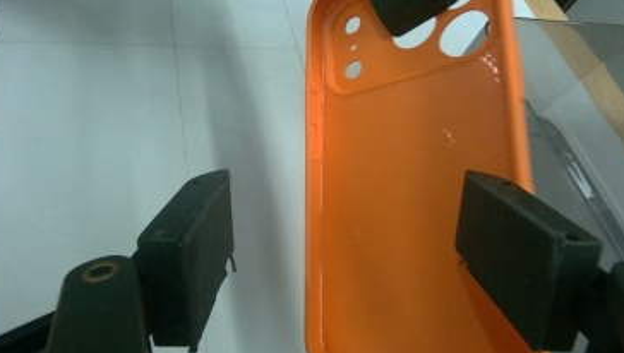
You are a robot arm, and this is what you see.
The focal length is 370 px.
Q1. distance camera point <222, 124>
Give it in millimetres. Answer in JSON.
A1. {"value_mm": 244}

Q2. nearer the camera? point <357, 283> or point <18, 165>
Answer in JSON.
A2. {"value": "point <357, 283>"}

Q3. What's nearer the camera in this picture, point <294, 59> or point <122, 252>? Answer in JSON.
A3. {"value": "point <122, 252>"}

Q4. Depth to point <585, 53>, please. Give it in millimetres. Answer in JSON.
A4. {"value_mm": 264}

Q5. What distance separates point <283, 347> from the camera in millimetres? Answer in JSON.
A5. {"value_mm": 191}

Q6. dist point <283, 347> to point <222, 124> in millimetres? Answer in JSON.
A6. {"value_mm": 140}

